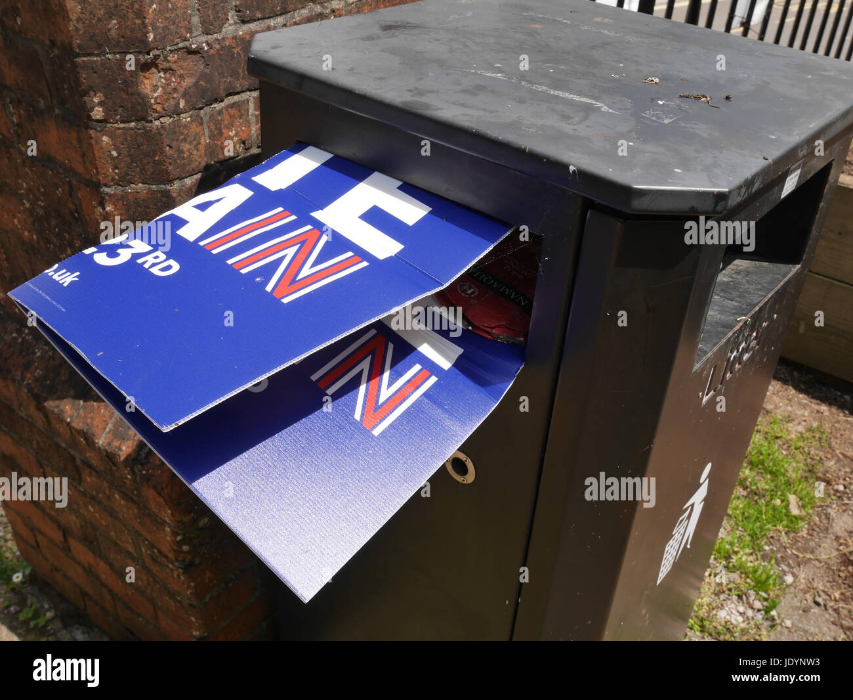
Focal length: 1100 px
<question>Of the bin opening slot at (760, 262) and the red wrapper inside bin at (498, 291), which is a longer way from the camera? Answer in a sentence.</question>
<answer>The bin opening slot sits farther back.</answer>
